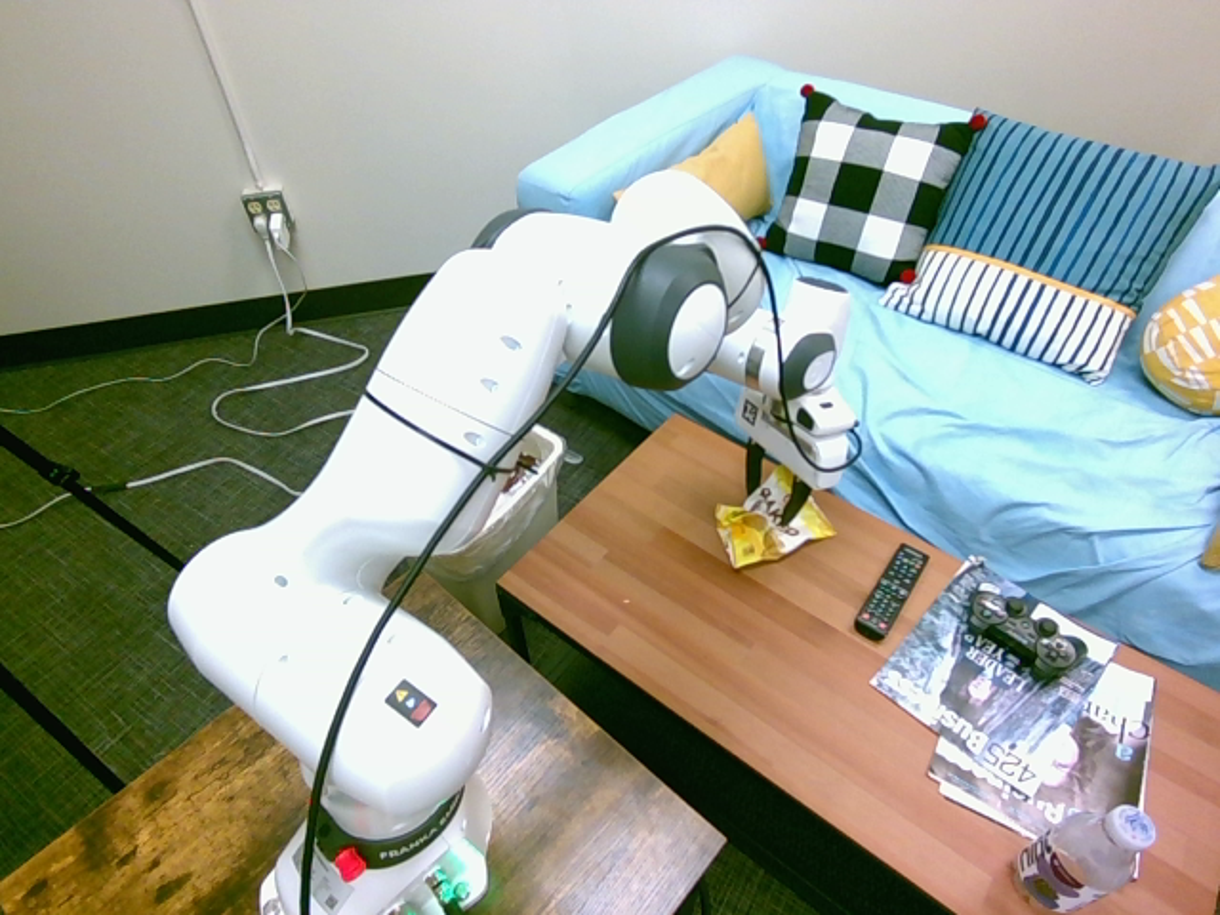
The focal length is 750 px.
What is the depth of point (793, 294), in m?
0.91
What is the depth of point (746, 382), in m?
0.90
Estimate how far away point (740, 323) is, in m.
0.67
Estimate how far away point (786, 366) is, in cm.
84.8
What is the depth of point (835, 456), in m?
0.95
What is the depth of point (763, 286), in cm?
65.5
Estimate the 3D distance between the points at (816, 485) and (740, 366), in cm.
20.2
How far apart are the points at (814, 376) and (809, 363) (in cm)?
2.7
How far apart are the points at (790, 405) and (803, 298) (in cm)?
14.2
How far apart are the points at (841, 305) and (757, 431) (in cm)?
23.3
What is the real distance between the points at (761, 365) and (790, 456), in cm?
19.3
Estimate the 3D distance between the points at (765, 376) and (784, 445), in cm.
17.9
